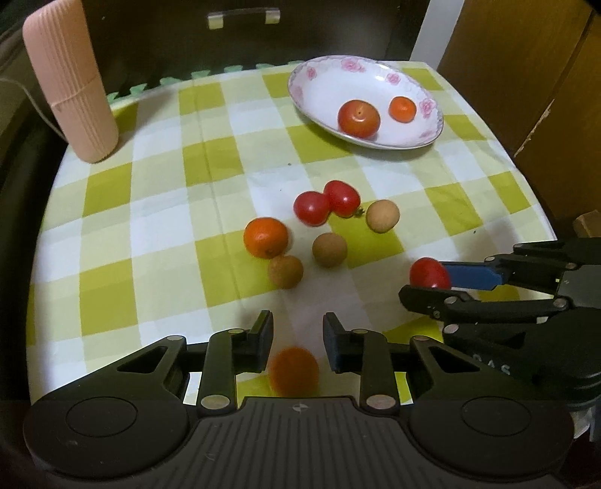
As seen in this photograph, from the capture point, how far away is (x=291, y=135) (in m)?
0.274

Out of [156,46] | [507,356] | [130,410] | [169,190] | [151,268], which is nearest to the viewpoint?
[130,410]

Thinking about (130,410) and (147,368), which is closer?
(130,410)

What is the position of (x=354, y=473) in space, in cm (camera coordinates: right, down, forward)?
(1.0, 4.0, 3.9)

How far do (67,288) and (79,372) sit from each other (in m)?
0.073

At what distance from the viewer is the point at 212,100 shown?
0.289 metres

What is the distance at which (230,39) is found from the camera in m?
0.285

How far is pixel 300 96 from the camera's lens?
275 mm

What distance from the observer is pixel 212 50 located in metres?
0.293

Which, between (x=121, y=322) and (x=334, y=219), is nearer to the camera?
(x=121, y=322)

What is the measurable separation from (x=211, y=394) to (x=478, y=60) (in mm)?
1001

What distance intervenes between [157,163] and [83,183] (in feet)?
0.290

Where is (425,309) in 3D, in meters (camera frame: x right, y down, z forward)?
(0.079, 0.034, 0.161)

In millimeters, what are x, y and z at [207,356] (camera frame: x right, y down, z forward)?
(-30, 33, 84)

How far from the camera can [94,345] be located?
16.5 centimetres

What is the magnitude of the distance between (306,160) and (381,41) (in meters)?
0.272

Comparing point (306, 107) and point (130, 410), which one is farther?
point (306, 107)

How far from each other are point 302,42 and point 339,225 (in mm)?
287

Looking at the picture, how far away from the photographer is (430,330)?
202 mm

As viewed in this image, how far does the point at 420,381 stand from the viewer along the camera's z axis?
0.077 m

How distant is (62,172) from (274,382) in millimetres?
314

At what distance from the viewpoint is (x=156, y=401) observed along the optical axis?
0.056 meters

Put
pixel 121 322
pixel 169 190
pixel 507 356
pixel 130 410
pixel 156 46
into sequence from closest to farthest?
pixel 130 410 → pixel 507 356 → pixel 121 322 → pixel 169 190 → pixel 156 46
